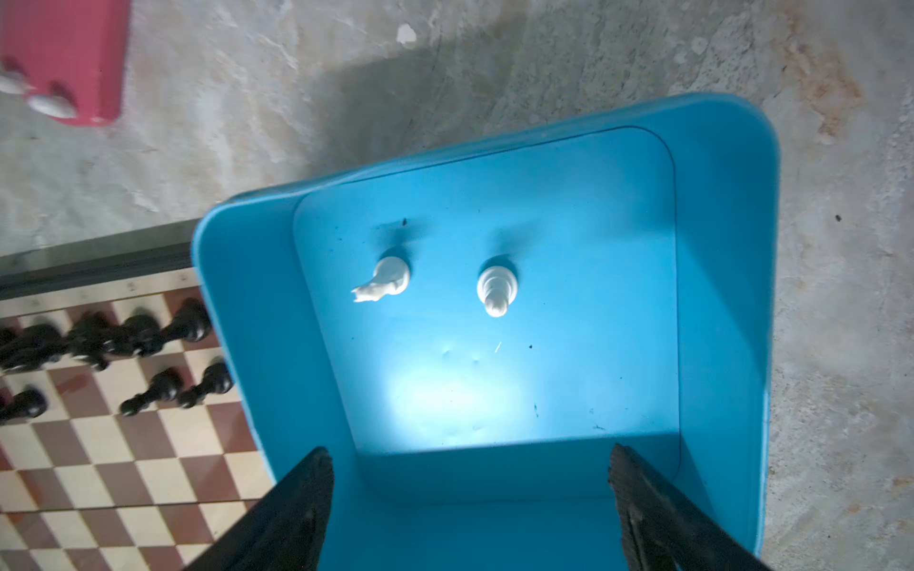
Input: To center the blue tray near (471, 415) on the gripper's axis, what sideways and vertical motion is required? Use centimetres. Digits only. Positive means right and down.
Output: 0.3, 5.7
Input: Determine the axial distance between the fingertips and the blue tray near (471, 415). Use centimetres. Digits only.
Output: 6.9
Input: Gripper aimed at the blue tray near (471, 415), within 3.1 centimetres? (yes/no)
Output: no
